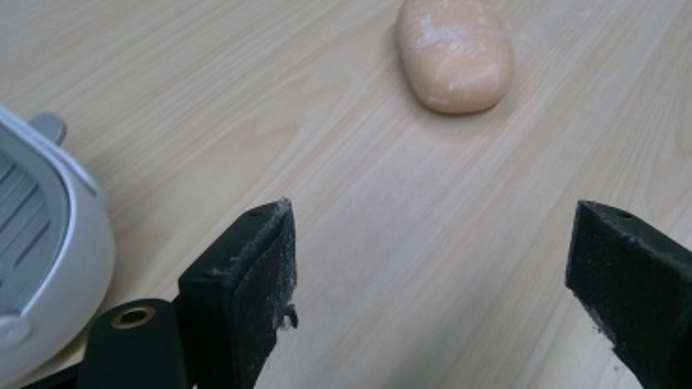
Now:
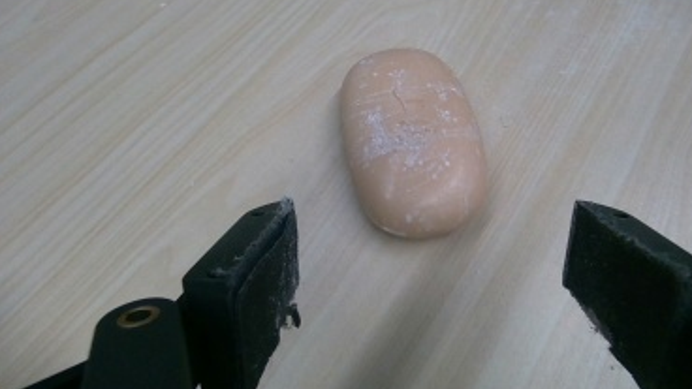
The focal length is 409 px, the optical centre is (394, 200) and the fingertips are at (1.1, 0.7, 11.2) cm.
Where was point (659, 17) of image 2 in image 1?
out of view
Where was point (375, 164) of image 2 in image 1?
[425, 49]
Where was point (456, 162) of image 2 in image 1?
[489, 49]
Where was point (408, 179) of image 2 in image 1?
[452, 57]
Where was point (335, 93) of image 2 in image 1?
[392, 23]
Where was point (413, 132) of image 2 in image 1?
[456, 29]
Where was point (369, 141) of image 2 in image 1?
[421, 36]
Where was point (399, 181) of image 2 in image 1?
[444, 59]
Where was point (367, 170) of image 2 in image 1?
[419, 54]
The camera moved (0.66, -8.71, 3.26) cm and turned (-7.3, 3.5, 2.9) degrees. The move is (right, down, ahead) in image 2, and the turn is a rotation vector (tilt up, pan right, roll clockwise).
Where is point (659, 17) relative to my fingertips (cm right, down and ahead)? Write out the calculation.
Match in image 1: out of view, so can't triangulate
Depth by eye ≈ 22.6 cm
Right of the camera ≈ 14.8 cm
Down from the camera ≈ -10.2 cm
From the fingertips = (right, down, depth) − fingertips = (14.8, -10.2, 22.6) − (1.1, 0.7, 11.2) = (13.7, -10.9, 11.4) cm
Between the fingers? no
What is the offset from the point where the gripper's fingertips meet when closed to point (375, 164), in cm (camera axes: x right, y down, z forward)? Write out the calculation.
Match in image 1: (425, 49)
Lens distortion: small
With the camera's turn undone = (425, 49) rotated by (7.3, -3.5, -2.9) degrees = (392, -14)
Parallax in y = -14 − 164 = -178 px
Pixels from centre = -14 − 200 = -214 px
Depth = (focal length × move down − pixels from centre × move ahead) / parallax = (409 × (-8.71) − (-214) × 3.26) / (-178) = (-3562.39 − (-697.64)) / (-178) = -2864.75 / (-178) = 16.1 cm
Right of the camera = (x − centre x) × depth / focal length = (375 − 394) × 16.1 / 409 = -0.7 cm
Down from the camera = (y − centre y) × depth / focal length = (164 − 200) × 16.1 / 409 = -1.4 cm
From the fingertips = (right, down, depth) − fingertips = (-0.7, -1.4, 16.1) − (1.1, 0.7, 11.2) = (-1.8, -2.1, 4.9) cm
Between the fingers? no
